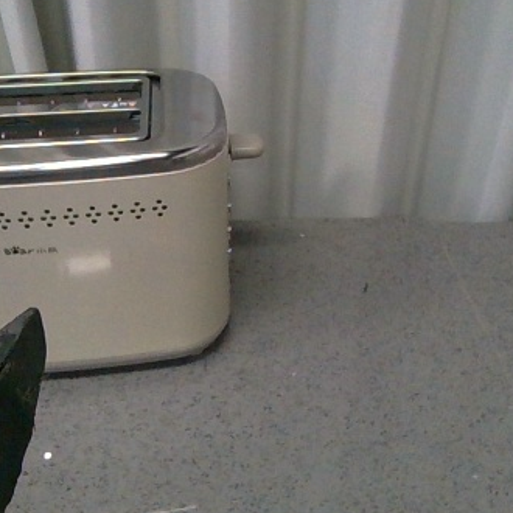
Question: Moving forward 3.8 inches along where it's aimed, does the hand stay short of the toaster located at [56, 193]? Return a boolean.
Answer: true

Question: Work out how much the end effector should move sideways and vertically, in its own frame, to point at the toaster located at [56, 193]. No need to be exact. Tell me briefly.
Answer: Move the gripper 4 inches left and 5 inches down.

